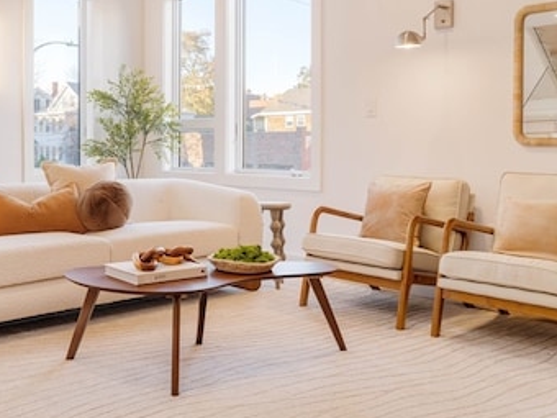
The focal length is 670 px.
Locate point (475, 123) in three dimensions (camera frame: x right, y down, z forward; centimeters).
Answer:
(121, -53, 426)

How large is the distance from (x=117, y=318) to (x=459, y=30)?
2.74 metres

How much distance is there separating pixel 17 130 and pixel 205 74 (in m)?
1.78

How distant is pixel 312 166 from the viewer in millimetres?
5191

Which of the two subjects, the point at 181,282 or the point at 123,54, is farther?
the point at 123,54

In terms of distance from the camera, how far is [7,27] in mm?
5551

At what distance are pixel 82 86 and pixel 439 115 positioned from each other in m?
3.53

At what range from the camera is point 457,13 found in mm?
4296

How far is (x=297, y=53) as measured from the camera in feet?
17.8

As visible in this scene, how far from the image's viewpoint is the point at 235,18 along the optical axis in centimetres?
586

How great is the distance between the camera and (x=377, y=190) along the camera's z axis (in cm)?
432

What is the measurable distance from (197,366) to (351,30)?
2.92 metres

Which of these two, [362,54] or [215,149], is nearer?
[362,54]

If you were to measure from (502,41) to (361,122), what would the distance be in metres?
1.12

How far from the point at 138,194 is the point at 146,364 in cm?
199

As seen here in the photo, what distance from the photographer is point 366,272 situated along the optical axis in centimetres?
384

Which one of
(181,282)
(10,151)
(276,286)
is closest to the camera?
(181,282)

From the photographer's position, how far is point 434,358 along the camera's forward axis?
10.5ft

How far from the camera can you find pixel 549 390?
2.81 m

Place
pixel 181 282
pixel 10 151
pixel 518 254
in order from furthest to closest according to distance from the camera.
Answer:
pixel 10 151, pixel 518 254, pixel 181 282

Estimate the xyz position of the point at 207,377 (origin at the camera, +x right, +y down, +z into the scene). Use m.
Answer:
(-0.30, 0.69, 2.77)

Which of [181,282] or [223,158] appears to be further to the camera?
[223,158]

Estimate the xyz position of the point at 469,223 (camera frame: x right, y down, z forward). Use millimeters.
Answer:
(1039, 77, 3803)
